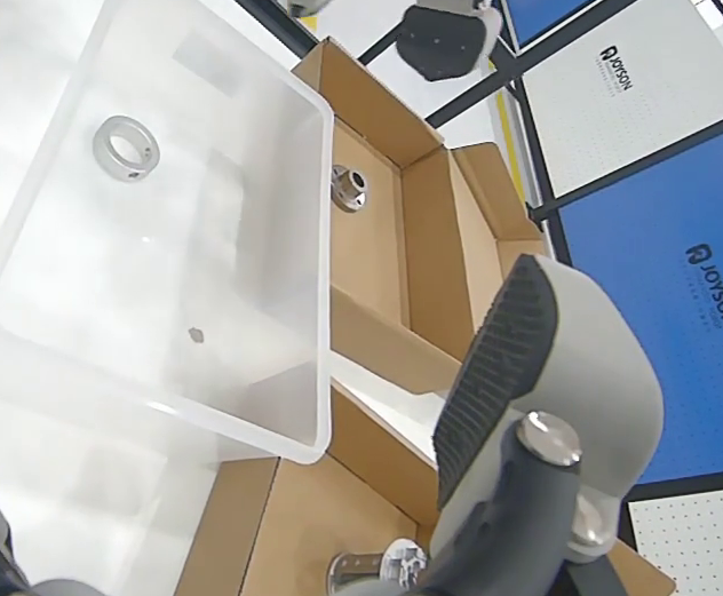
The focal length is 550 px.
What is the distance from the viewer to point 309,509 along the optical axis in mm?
393

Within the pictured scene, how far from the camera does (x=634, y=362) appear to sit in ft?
0.295

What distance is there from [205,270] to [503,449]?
33.7cm

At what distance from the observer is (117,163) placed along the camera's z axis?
0.353 meters

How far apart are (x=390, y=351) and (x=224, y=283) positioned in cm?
17.9

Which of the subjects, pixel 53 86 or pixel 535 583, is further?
pixel 53 86

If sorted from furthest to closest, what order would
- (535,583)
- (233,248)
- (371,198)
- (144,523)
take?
(371,198) → (233,248) → (144,523) → (535,583)

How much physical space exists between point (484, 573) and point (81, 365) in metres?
0.201

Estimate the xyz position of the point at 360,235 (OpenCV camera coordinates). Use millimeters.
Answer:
(-3, -56, 566)

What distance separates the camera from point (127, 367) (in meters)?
0.318

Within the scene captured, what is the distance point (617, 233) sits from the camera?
2.543m

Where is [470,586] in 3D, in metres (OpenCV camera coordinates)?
(0.012, 0.033, 0.068)

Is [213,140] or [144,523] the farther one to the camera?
[213,140]

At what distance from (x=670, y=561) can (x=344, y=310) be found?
1.793 metres

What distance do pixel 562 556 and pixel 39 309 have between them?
11.70 inches

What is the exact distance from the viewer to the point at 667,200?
245.8 centimetres

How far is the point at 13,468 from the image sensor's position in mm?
254

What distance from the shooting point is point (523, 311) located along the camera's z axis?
98 mm

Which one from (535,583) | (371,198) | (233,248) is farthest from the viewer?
(371,198)

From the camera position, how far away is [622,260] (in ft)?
8.111

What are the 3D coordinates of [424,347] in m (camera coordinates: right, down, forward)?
(0.052, 0.048, 0.513)

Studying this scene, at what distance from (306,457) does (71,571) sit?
0.130 metres

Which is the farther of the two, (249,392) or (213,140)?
(213,140)
